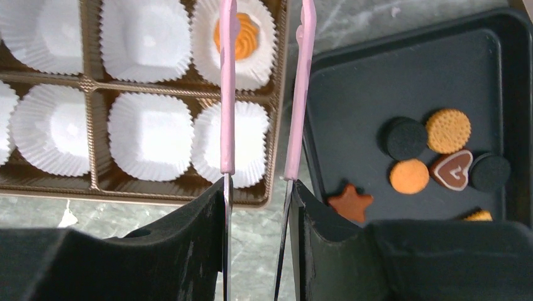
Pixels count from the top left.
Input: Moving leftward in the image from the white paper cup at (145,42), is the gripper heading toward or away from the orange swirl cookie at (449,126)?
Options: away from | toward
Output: away from
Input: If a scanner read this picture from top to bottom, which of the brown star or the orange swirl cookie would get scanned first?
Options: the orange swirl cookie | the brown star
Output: the orange swirl cookie
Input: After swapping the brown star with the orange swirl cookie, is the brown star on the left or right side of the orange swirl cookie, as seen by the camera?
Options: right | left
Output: right
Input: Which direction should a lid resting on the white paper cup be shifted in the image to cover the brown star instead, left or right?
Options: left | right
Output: right
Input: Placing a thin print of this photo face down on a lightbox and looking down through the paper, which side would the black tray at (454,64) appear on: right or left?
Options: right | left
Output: left
